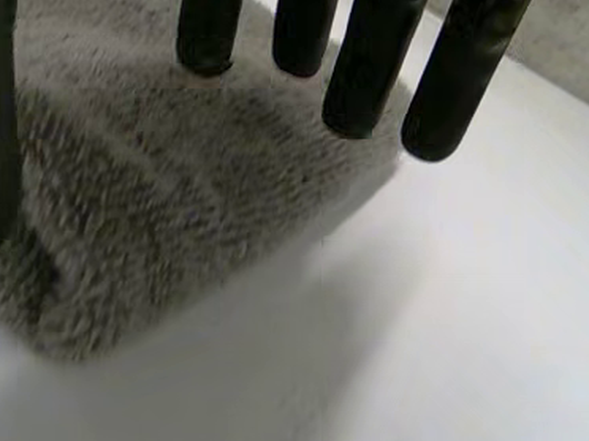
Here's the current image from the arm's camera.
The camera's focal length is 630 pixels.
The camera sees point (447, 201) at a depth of 283 mm.
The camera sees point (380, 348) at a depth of 184 mm.
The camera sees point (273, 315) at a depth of 172 mm.
